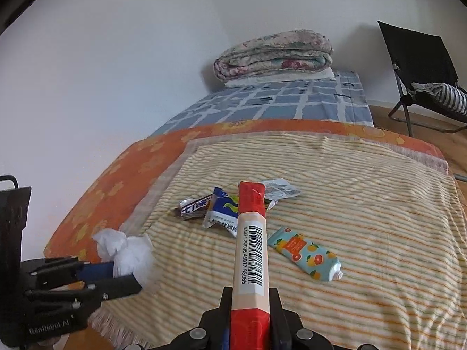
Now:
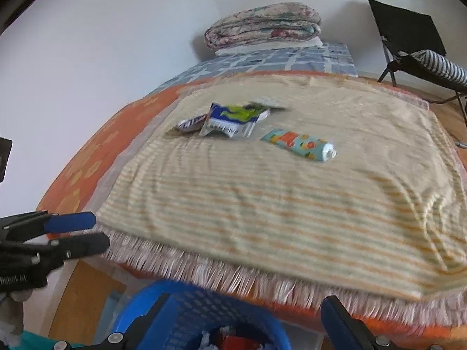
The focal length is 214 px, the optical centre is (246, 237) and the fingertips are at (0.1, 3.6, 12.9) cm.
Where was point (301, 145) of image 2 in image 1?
[308, 260]
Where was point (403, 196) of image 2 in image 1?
[403, 326]
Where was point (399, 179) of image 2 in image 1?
[404, 298]
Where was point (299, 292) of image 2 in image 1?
out of view
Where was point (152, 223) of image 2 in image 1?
[159, 332]
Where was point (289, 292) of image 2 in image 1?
out of view
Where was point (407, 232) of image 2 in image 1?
out of view
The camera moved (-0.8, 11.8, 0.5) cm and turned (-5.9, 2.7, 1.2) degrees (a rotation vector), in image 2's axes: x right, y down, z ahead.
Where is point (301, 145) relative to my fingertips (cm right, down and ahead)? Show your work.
Match in image 1: (308, 260)
Lens distortion: too large to triangulate
Depth ≈ 25.1 cm
Right of the camera ≈ 7.1 cm
Down from the camera ≈ -11.8 cm
From the fingertips = (right, down, depth) - fingertips = (7.1, -11.8, 25.1) - (0.1, 3.6, 12.9) = (7.0, -15.4, 12.2) cm
Is that point where the fingertips would close? no
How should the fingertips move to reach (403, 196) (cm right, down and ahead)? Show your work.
Match in image 1: (403, 326)
Lens distortion: too large to triangulate
Depth ≈ 18.3 cm
Right of the camera ≈ 17.0 cm
Down from the camera ≈ -4.4 cm
From the fingertips = (right, down, depth) - fingertips = (17.0, -4.4, 18.3) - (0.1, 3.6, 12.9) = (16.9, -8.0, 5.4) cm
Is that point where the fingertips would close? no
